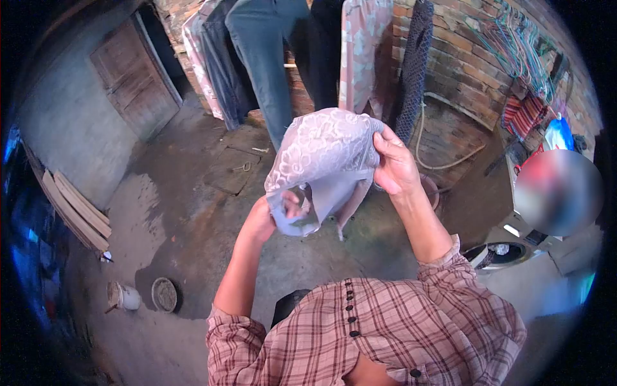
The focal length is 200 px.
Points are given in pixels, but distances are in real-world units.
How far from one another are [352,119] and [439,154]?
1329mm

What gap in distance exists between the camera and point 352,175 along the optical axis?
0.327 metres

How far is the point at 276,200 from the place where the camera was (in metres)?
0.351

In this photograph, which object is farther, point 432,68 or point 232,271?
point 432,68

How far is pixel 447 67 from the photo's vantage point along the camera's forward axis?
71.7 cm

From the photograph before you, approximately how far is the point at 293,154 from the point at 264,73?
70.2cm

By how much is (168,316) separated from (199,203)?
3.952 feet

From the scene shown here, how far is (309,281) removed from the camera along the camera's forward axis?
1.332m

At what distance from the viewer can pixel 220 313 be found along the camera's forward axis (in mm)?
299

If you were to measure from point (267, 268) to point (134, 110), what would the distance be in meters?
2.969

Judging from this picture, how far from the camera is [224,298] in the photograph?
1.047 ft

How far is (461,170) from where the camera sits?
1.114 m

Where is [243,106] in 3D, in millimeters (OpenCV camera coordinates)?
(-376, -440, 1064)

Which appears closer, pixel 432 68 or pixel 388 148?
pixel 388 148

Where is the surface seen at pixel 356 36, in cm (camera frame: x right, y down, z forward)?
(15.8, -46.0, 49.2)

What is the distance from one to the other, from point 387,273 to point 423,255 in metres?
1.380

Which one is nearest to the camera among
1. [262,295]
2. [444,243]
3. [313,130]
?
[313,130]

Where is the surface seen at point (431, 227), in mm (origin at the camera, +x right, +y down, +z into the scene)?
(226, 84, 303)

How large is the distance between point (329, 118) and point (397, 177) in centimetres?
14.5

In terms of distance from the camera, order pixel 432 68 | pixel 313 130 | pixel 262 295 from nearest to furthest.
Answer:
pixel 313 130, pixel 432 68, pixel 262 295

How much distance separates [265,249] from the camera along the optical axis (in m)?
1.480

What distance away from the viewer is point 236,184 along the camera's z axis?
1877 millimetres
